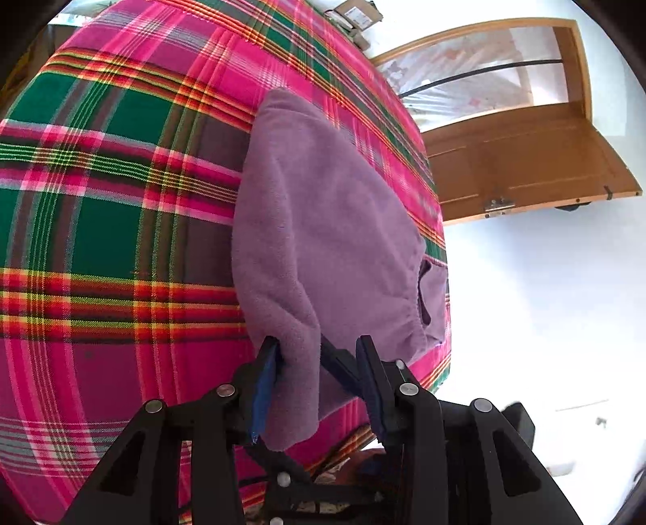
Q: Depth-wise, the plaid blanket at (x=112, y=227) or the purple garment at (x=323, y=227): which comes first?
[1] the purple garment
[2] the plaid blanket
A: 2
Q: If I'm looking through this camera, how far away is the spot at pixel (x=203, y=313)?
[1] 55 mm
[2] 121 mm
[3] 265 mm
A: 2
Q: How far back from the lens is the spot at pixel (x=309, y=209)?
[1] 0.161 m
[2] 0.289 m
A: 1
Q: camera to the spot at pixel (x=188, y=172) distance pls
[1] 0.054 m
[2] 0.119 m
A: 2
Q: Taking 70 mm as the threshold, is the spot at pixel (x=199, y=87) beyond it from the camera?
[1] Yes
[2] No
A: 1
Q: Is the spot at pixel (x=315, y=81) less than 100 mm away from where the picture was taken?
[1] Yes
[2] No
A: 2
